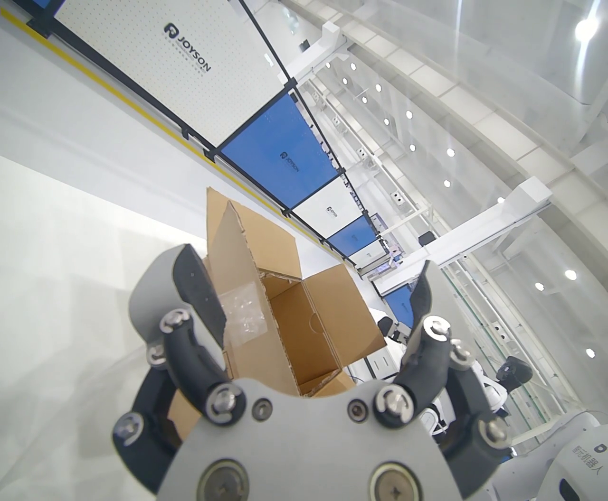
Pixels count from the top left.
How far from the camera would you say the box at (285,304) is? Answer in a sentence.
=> Relative to the camera, the box at (285,304) sits at a depth of 0.62 m.
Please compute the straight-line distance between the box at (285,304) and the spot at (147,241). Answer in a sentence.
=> The box at (285,304) and the spot at (147,241) sit about 0.35 m from each other.
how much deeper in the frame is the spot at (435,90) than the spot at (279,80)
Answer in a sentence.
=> Along the viewing axis, the spot at (435,90) lies beyond the spot at (279,80) by 3.00 m.
